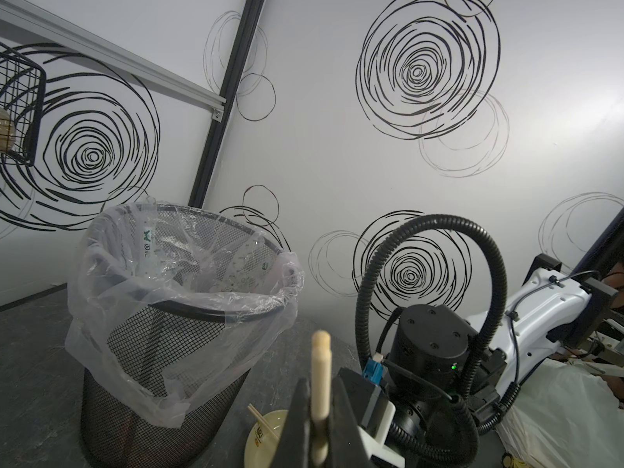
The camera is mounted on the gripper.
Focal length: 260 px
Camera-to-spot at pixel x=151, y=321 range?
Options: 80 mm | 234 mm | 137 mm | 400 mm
234 mm
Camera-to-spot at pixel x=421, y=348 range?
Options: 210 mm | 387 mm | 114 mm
210 mm
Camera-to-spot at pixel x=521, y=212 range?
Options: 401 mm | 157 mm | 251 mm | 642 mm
642 mm
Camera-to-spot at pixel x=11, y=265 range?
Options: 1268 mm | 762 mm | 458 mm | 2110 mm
458 mm
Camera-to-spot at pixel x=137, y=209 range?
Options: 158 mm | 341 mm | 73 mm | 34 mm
341 mm
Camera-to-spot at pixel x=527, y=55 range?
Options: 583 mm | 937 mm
583 mm
